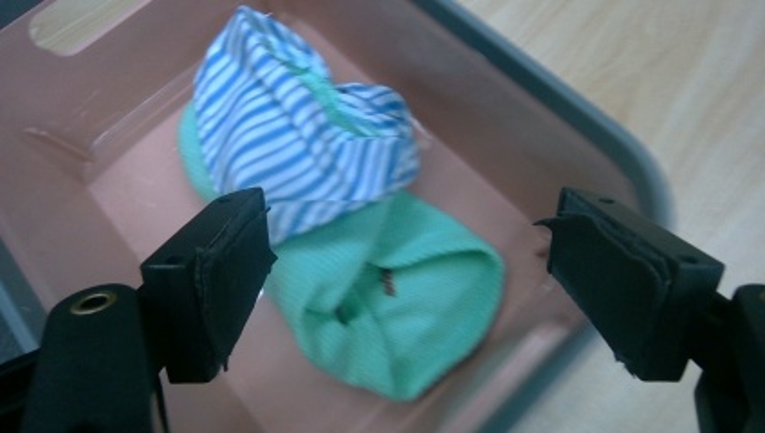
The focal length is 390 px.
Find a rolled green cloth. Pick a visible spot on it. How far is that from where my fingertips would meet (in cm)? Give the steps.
Where the fingertips would meet: pixel (417, 223), depth ≈ 11.2 cm
Rolled green cloth: pixel (397, 298), depth ≈ 20.4 cm
Ahead = object depth − fingertip depth = 20.4 − 11.2 = 9.2 cm
Right of the fingertips ≈ -0.2 cm
Down from the fingertips ≈ 4.1 cm
Straight-line distance = √(ahead² + right² + down²) = √(9.2² + (-0.2)² + 4.1²) = 10.1 cm
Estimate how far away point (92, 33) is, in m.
0.211
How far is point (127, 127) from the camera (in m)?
0.252
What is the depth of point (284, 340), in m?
0.210
